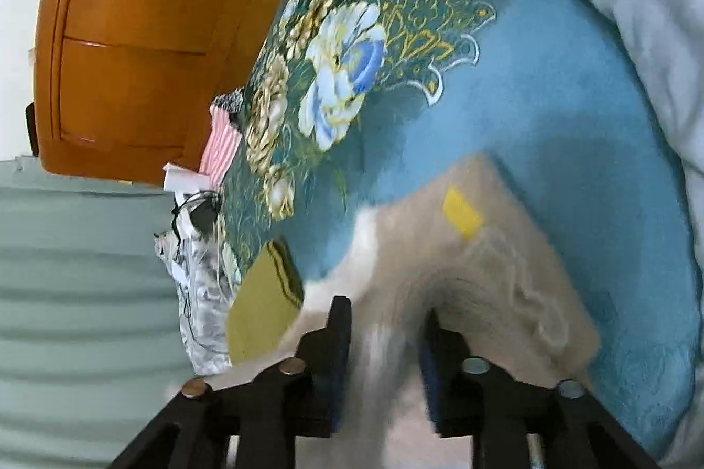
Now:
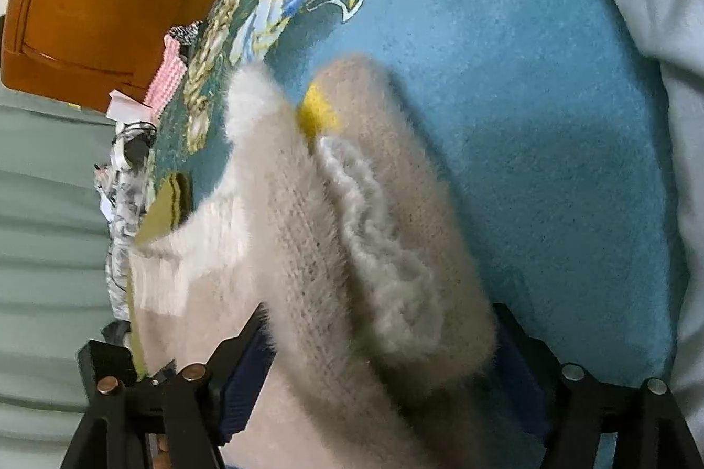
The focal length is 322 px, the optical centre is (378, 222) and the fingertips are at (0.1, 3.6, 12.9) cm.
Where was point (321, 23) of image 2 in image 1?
[405, 104]
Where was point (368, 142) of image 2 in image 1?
[507, 228]
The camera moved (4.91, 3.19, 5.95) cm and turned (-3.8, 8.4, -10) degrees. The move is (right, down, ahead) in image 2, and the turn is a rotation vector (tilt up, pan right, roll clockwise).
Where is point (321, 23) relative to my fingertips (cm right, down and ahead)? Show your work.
Match in image 1: (405, 104)
Lens distortion: too large to triangulate
Estimated depth ≈ 21.3 cm
Right of the camera ≈ -4.4 cm
Down from the camera ≈ -15.5 cm
Offset = (right, down, depth) − fingertips = (-4.4, -15.5, 21.3) − (0.1, 3.6, 12.9) = (-4.5, -19.1, 8.4) cm
Between the fingers? no
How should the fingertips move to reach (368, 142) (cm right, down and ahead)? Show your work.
Match in image 1: (507, 228)
Lens distortion: too large to triangulate
Estimated depth ≈ 11.8 cm
Right of the camera = (x − centre x) × depth / focal length = (368 − 378) × 11.8 / 322 = -0.4 cm
Down from the camera = (y − centre y) × depth / focal length = (142 − 222) × 11.8 / 322 = -2.9 cm
Offset = (right, down, depth) − fingertips = (-0.4, -2.9, 11.8) − (0.1, 3.6, 12.9) = (-0.5, -6.5, -1.1) cm
Between the fingers? no
